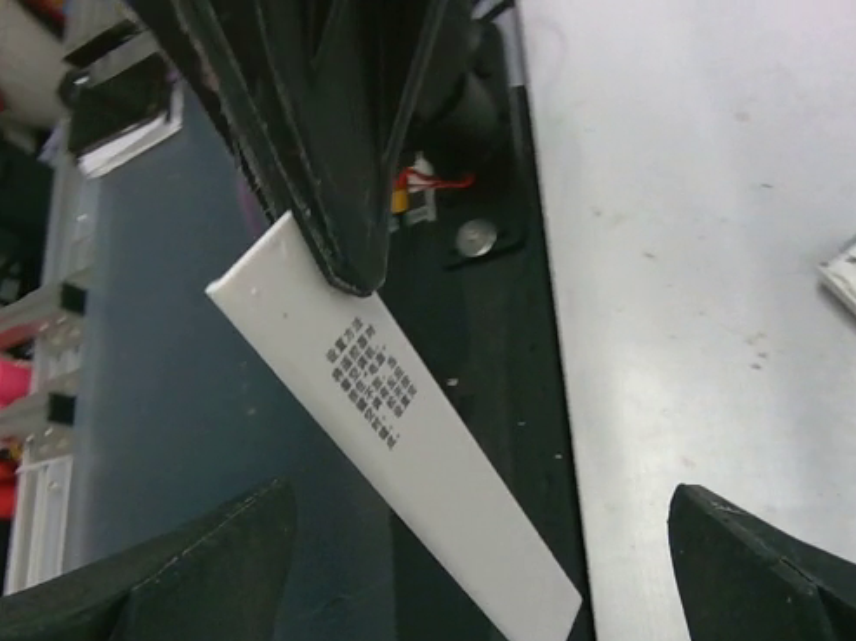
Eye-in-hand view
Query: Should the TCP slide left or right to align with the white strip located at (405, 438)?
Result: From what I can see, left.
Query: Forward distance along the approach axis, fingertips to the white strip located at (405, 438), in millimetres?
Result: Looks like 13 mm.
